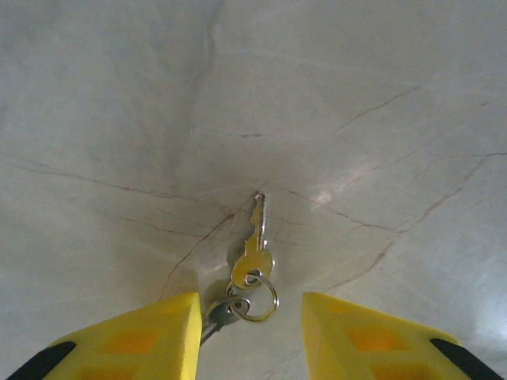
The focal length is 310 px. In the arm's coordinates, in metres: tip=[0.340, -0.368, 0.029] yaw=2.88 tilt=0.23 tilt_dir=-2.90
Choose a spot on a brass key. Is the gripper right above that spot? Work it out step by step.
Brass key: pixel (257, 243)
Where the gripper would land: (247, 295)
Gap right in the image: about 0.003 m
Gap up in the image: about 0.018 m
Image right, in the arm's axes = (cos(yaw), sin(yaw)) = (cos(2.88), sin(2.88)) = (-0.966, 0.259)
Image up, in the arm's axes = (-sin(yaw), cos(yaw)) = (-0.259, -0.966)
Move = gap right * image right + gap up * image up = 0.003 * (-0.966, 0.259) + 0.018 * (-0.259, -0.966) = (-0.008, -0.017) m
Goal = tip + move = (0.340, -0.368) + (-0.008, -0.017) = (0.332, -0.385) m
Length of the move = sqrt((-0.008)^2 + (-0.017)^2) = 0.019 m
Lined up (within 0.02 m)? 0.019 < 0.02, so yes
